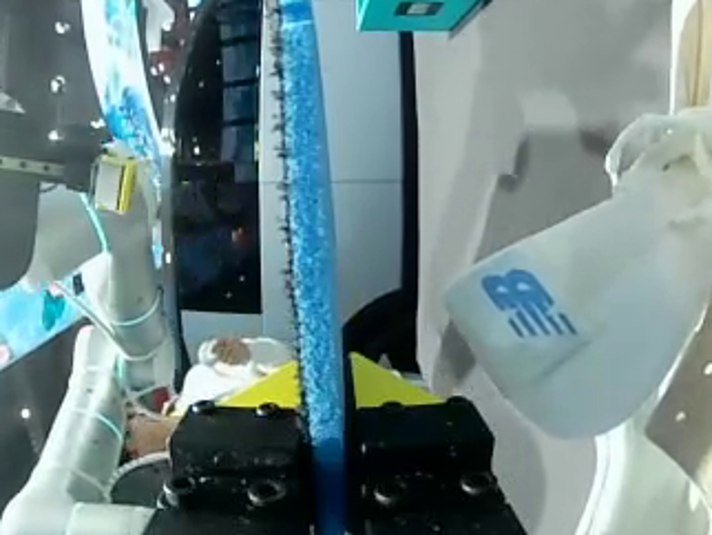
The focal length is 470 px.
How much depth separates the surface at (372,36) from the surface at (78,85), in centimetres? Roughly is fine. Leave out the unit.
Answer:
322
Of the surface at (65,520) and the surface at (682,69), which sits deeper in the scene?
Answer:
surface at (65,520)
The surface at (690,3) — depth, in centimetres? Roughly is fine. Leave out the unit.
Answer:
12
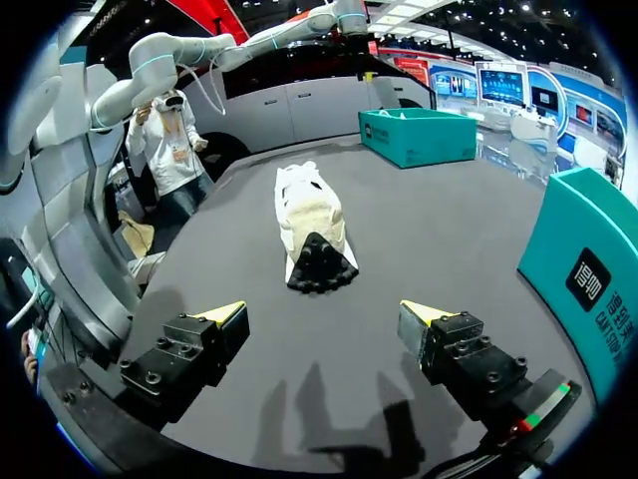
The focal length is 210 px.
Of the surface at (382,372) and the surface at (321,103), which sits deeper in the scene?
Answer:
surface at (321,103)
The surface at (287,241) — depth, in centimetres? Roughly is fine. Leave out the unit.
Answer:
24
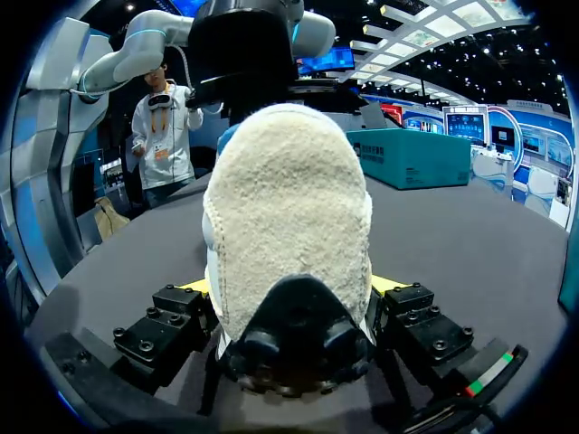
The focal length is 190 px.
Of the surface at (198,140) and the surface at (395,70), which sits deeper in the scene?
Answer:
surface at (395,70)
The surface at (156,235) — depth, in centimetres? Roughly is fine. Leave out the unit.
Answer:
25
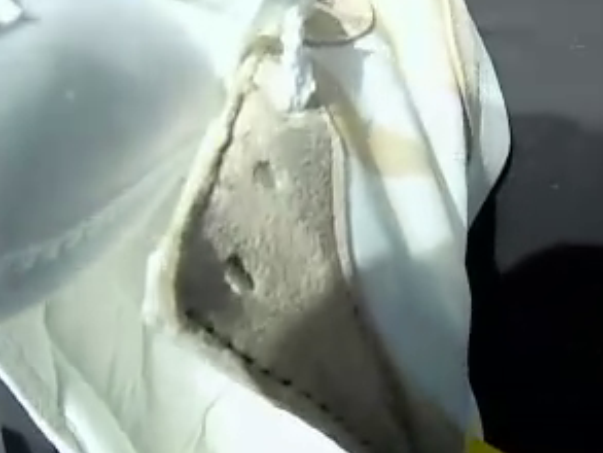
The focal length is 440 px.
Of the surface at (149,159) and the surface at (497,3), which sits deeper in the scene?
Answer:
surface at (149,159)
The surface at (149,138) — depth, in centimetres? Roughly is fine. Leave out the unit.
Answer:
22
